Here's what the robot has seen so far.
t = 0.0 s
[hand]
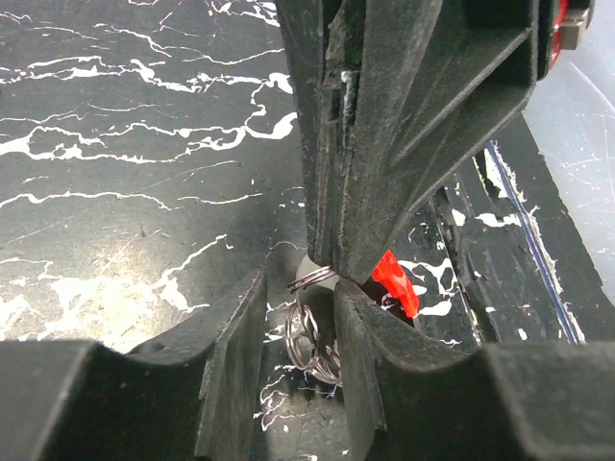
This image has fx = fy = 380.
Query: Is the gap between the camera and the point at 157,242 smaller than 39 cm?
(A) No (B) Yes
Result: (B) Yes
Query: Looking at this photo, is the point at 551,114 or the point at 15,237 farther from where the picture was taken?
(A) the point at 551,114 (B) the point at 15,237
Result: (A) the point at 551,114
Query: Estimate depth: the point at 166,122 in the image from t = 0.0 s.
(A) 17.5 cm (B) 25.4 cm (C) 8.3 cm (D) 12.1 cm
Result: (B) 25.4 cm
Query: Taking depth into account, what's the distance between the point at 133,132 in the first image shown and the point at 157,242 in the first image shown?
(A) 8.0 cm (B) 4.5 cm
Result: (A) 8.0 cm
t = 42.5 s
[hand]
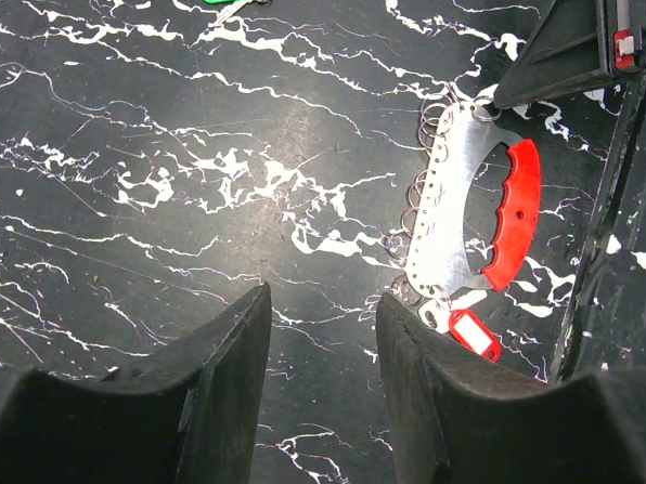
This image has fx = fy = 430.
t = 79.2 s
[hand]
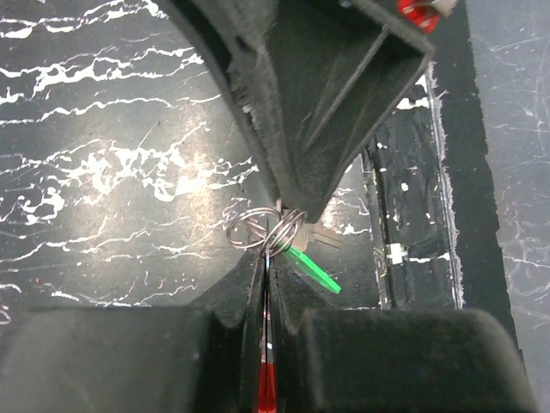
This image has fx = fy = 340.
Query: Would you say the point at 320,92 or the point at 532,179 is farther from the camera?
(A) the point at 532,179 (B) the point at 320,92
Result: (A) the point at 532,179
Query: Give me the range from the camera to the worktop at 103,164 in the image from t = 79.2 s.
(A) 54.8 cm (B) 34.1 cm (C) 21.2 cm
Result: (B) 34.1 cm
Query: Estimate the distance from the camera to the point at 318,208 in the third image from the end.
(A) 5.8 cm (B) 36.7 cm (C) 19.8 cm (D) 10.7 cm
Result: (D) 10.7 cm
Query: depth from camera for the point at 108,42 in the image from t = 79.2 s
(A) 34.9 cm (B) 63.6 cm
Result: (A) 34.9 cm
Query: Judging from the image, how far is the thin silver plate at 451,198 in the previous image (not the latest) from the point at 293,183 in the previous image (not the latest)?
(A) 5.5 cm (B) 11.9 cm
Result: (B) 11.9 cm
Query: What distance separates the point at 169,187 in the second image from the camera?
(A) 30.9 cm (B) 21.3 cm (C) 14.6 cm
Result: (A) 30.9 cm
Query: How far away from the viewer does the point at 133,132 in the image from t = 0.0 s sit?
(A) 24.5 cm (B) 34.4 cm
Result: (A) 24.5 cm
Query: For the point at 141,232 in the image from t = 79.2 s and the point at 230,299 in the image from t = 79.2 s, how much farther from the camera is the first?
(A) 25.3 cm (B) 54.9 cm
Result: (A) 25.3 cm
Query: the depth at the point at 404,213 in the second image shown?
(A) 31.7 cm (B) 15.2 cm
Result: (A) 31.7 cm
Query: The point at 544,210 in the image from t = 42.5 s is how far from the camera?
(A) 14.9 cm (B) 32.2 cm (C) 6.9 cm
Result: (B) 32.2 cm
